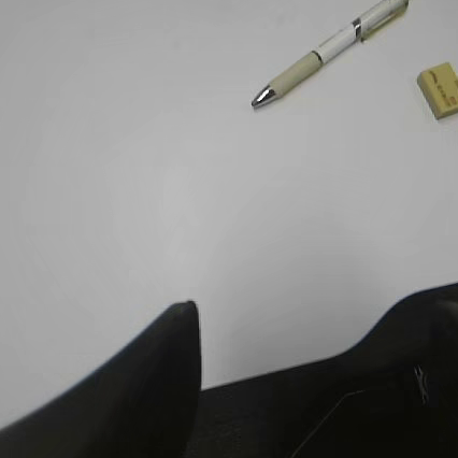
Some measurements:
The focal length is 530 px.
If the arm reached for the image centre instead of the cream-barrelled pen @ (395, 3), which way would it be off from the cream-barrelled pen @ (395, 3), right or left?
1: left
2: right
1
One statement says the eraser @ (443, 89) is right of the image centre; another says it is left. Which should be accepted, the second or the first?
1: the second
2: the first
2
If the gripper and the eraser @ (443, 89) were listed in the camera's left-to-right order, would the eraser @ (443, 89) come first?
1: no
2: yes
1
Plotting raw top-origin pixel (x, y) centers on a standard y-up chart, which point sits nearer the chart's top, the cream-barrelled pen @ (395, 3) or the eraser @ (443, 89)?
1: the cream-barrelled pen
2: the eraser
2
